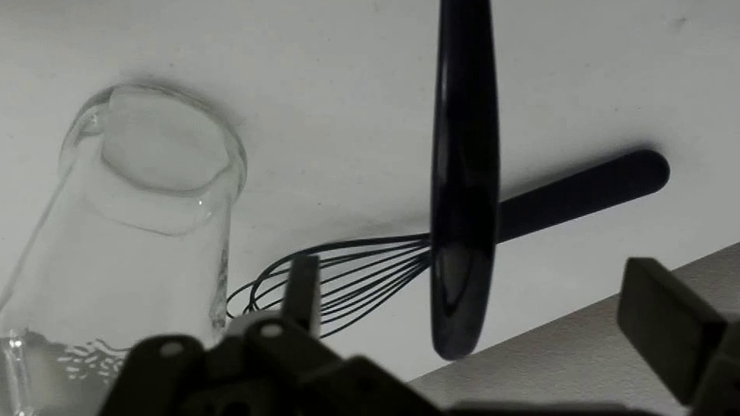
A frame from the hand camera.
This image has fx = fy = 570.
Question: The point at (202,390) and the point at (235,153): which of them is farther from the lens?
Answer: The point at (235,153).

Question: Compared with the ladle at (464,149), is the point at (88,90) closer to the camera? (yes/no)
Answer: No.

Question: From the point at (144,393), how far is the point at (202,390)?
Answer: 14 mm.

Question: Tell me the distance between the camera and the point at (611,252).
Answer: 383 mm.

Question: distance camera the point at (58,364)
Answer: 176 mm.

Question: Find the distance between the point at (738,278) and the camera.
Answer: 567 mm.

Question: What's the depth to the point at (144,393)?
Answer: 95 mm.

